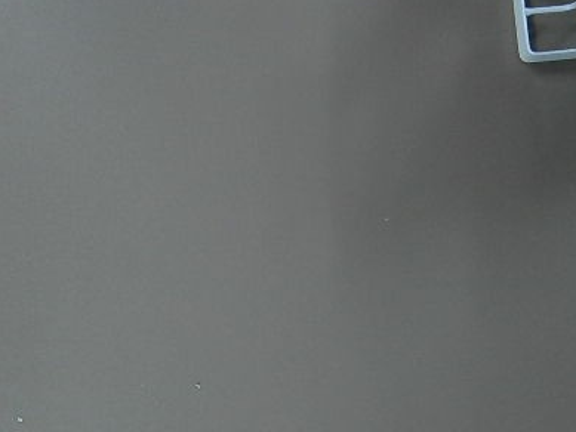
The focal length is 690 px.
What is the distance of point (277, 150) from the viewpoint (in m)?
0.420

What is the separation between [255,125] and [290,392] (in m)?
0.163

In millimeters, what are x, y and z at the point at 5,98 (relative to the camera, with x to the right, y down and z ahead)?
(-173, -72, 418)

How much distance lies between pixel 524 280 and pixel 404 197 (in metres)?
0.087

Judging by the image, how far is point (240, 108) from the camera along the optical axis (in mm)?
421

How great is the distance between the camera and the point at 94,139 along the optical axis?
0.418 metres

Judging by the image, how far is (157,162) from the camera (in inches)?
16.43

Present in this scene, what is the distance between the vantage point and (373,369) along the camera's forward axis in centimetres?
40.9

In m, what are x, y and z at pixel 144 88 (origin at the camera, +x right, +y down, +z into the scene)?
(-0.088, -0.078, 0.421)

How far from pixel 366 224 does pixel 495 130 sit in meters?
0.096

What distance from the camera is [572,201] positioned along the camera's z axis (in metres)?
0.421

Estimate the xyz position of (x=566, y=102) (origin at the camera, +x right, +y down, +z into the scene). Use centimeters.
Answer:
(16.8, -6.8, 42.7)

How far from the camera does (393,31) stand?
428 millimetres

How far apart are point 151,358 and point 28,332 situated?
7.6 centimetres

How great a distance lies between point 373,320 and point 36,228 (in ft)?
0.693

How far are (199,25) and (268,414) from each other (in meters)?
0.240

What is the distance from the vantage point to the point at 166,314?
409mm

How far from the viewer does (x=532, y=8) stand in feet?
1.398
